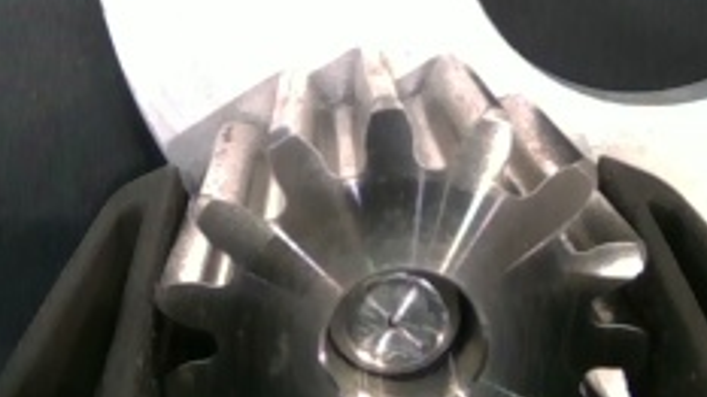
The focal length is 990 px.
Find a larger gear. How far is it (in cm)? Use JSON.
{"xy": [405, 262], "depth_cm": 9.8}
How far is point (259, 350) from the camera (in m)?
0.101
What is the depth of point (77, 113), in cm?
13.3
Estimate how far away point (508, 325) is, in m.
0.100
